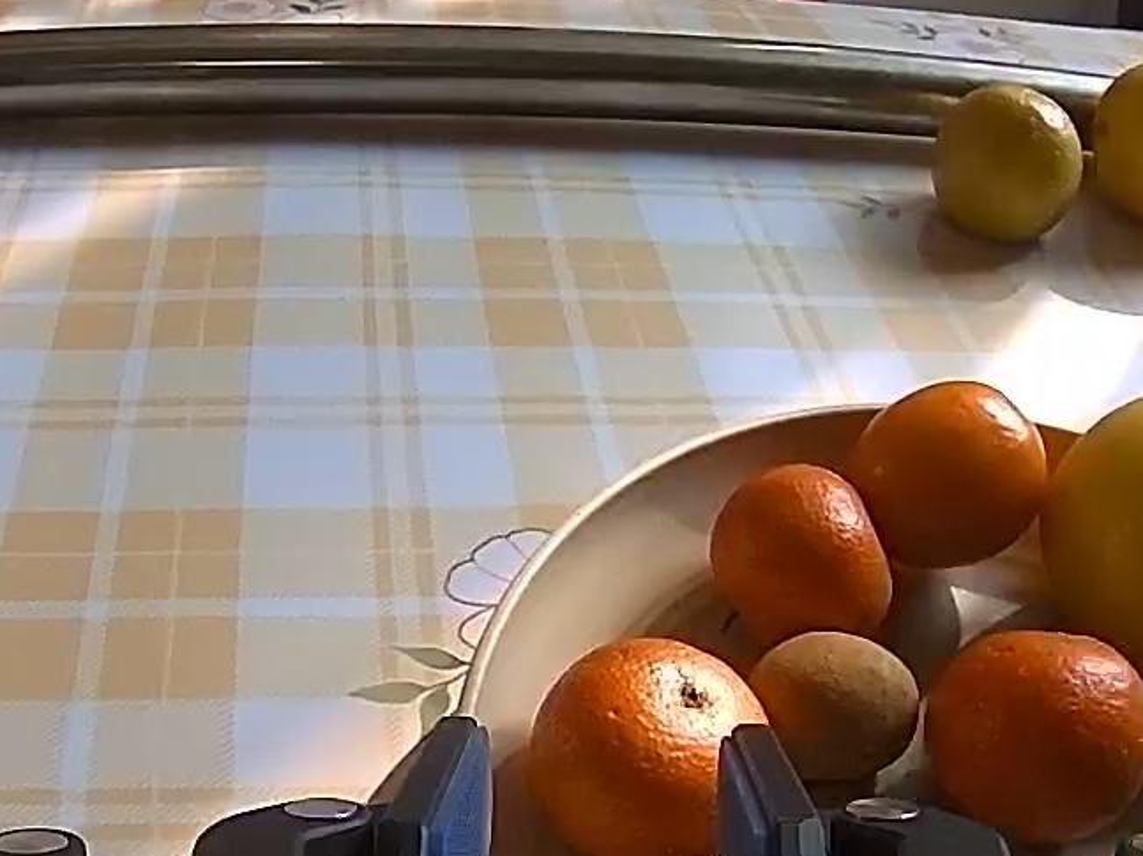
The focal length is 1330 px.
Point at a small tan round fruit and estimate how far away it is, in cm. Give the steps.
Pixel: (841, 698)
Opposite edges: (800, 634), (882, 770)
Apparent size = √((882 - 800)² + (770 - 634)²) = 159 px
True size ≈ 2.7 cm
Depth = focal length · true size / apparent size = 1330 · 2.7 / 159 = 22.6 cm
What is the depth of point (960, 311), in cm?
35.2
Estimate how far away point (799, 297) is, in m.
0.346
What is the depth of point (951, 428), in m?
0.241
